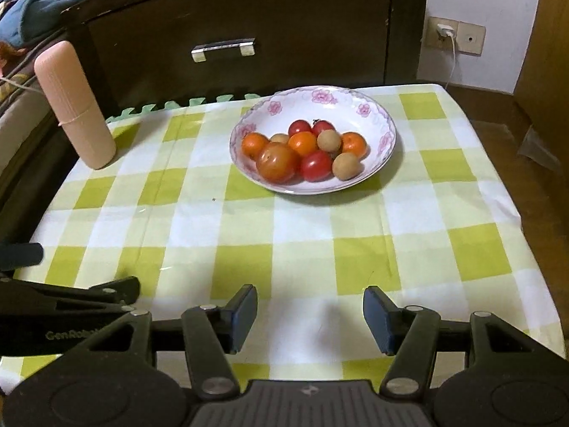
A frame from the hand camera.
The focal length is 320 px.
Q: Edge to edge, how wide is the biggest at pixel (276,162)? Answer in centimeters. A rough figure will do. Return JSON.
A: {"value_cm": 4}
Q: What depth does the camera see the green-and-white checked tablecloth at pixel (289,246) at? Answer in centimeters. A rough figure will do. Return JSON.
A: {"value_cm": 29}
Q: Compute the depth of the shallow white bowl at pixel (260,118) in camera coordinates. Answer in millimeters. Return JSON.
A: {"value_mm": 374}
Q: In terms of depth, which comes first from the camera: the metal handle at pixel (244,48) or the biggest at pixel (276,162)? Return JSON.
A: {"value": "biggest"}
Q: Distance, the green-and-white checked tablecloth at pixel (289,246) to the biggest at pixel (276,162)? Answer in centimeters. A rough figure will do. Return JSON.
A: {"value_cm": 8}
